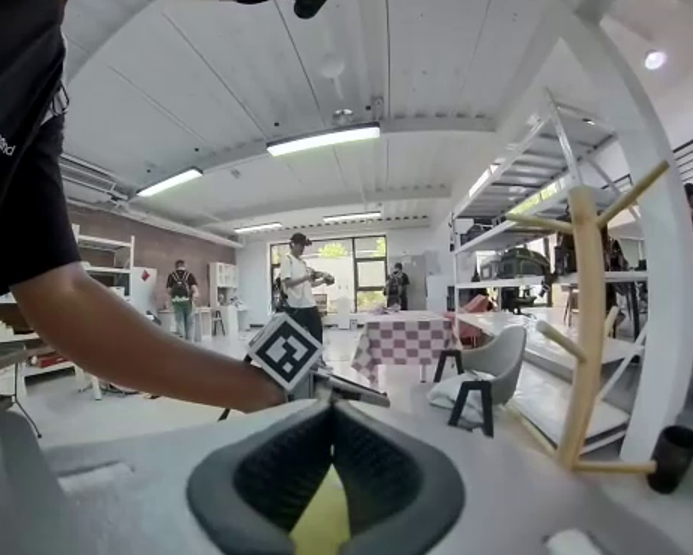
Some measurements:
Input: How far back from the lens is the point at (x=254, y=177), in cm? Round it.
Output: Around 366 centimetres.
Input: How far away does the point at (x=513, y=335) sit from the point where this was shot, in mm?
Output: 946 millimetres or so.
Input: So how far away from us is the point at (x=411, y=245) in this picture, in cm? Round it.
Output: Roughly 605 centimetres from the viewpoint.
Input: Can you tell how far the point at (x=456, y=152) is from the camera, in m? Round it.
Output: It's about 3.17 metres away.
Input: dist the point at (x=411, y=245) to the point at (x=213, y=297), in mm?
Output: About 5453 millimetres, straight-line.
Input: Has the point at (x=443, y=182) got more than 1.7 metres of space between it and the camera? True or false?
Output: True
